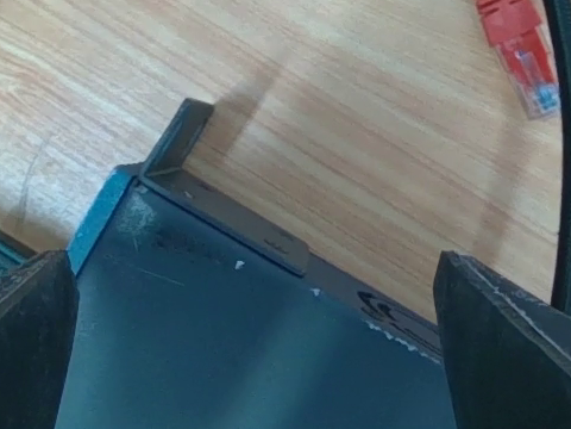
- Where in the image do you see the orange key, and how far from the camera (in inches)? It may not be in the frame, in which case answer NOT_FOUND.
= NOT_FOUND
